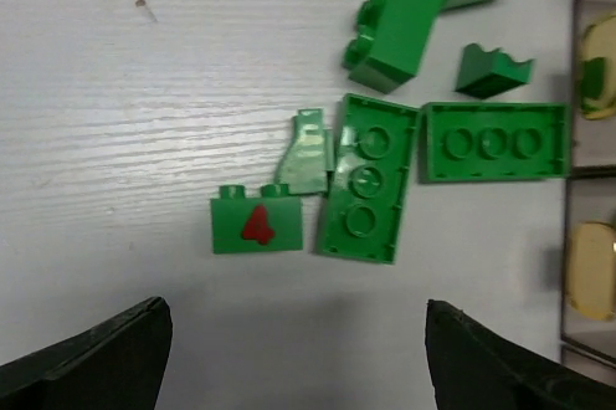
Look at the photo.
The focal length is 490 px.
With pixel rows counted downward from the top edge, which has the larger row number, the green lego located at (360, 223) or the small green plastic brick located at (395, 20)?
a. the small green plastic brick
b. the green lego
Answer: b. the green lego
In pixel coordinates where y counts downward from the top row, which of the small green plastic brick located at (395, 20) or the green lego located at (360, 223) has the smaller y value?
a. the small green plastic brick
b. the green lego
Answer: a. the small green plastic brick
